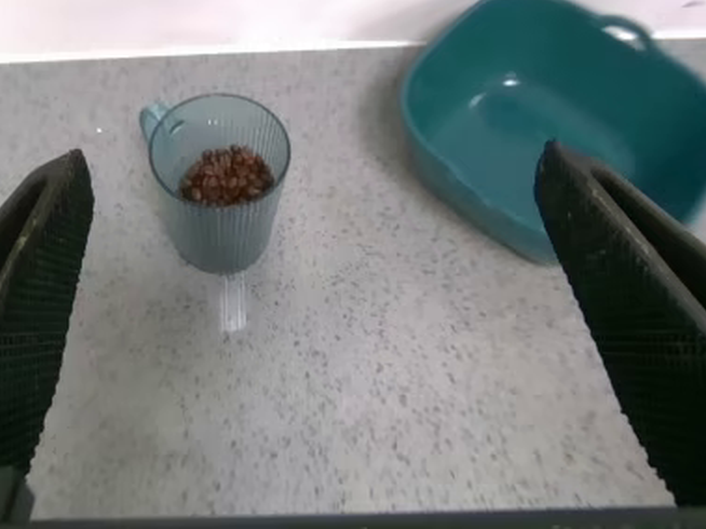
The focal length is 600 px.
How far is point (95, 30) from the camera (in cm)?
51.8
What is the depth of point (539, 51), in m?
0.506
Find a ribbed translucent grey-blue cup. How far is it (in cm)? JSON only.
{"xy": [217, 120], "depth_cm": 39.5}
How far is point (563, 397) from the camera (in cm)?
39.7
